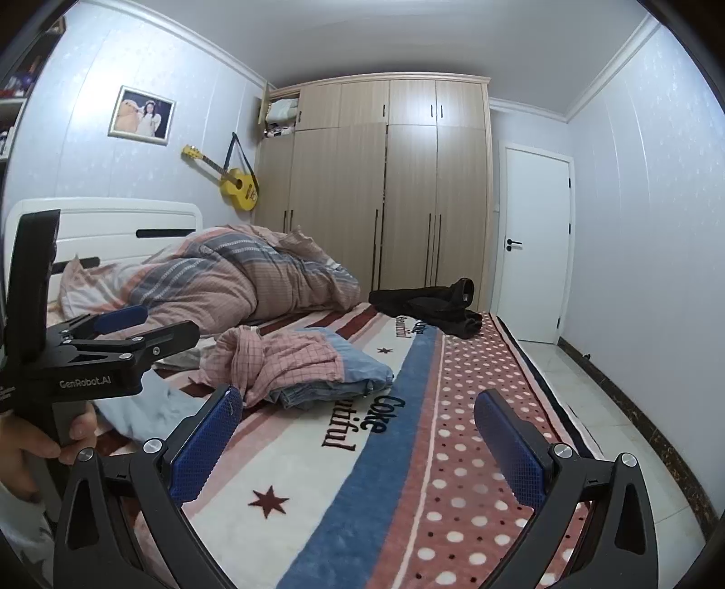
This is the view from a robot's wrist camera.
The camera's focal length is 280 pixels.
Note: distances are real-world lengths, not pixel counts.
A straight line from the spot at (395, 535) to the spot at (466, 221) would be 2.1 m long.
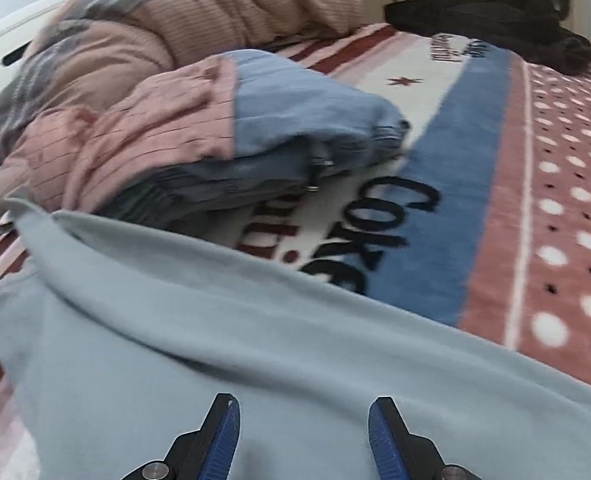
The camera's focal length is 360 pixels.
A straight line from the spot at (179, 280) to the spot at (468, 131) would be 0.3 m long.
